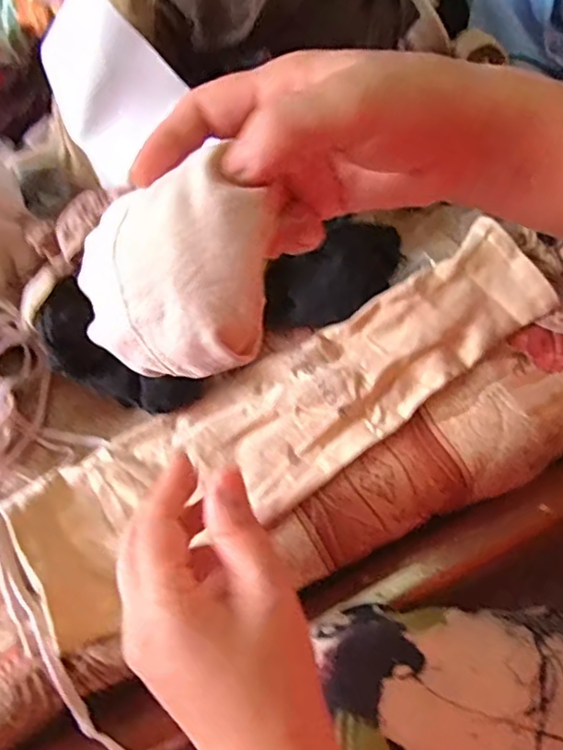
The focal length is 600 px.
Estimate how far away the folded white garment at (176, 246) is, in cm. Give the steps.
Opposite edges: (207, 143), (207, 377)
Physical span ≈ 9.2 cm
Span in pixels = 377 - 143 = 234 px
Depth = focal length × physical span / span in pixels = 600 × 9.2 / 234 = 23.6 cm
